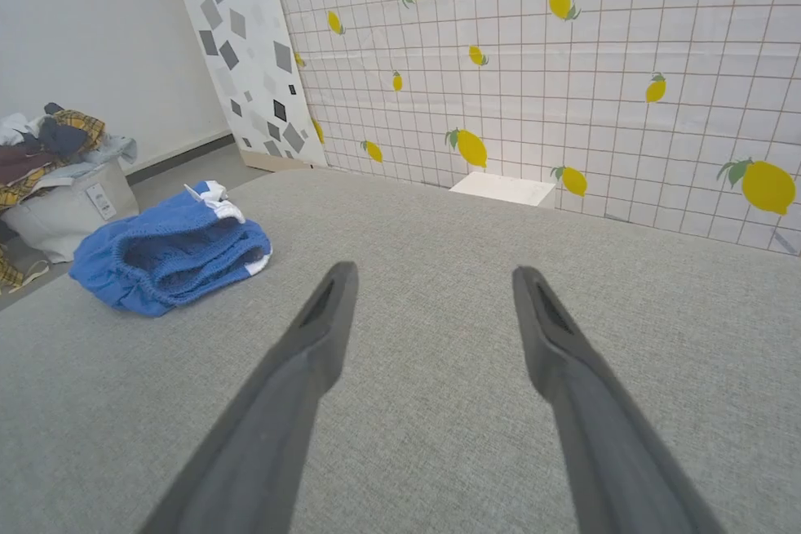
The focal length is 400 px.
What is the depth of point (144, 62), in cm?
168.6
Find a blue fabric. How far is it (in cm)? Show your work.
Pixel: (161, 257)
Opposite edges: (88, 289), (248, 220)
Span in pixels = sqrt((248 - 88)^2 + (289 - 220)^2) = 174 px
True span: about 13.8 cm
Distance = focal length * true span / span in pixels = 400 * 13.8 / 174 = 31.7 cm
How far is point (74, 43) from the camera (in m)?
1.486
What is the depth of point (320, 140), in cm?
133.9
